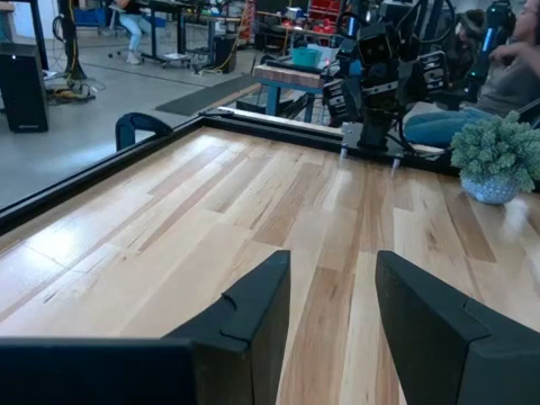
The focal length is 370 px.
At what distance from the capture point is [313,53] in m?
2.034

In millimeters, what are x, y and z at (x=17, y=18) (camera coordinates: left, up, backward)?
(2452, 1798, -3808)

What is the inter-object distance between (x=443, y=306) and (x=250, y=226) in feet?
1.296

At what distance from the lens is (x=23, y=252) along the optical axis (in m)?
0.375

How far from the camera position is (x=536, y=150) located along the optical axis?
0.513m

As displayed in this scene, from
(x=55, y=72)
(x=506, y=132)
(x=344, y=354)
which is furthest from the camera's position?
(x=55, y=72)

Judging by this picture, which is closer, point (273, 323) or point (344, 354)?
point (273, 323)

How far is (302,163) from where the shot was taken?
26.41 inches

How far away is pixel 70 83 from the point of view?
4022mm

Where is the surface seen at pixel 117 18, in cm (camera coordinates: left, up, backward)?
(206.1, 250.9, -517.7)

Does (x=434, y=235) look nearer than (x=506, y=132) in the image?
Yes

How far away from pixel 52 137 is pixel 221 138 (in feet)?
9.138

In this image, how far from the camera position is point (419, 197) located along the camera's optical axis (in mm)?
590

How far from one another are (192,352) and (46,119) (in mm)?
3622

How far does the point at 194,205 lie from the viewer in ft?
1.617

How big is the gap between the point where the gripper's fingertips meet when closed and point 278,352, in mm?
36

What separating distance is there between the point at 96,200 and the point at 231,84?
4957mm

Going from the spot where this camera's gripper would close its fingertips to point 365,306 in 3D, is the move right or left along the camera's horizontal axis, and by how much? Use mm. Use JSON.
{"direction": "right", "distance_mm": 71}

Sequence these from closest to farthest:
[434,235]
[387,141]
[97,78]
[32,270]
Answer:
1. [32,270]
2. [434,235]
3. [387,141]
4. [97,78]

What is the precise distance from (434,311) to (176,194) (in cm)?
47.5

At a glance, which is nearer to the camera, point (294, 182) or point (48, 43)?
point (294, 182)

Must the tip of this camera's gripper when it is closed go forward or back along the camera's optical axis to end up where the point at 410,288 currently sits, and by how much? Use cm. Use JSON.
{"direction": "back", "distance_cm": 3.0}

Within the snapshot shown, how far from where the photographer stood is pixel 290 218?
48.6cm

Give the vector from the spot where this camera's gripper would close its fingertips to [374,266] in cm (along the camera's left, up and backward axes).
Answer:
(-9.8, -5.2, -29.7)

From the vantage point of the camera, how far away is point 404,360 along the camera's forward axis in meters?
0.082

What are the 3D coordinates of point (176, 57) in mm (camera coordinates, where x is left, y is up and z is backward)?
(1339, 2087, -5414)

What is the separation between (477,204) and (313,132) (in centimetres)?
37.0
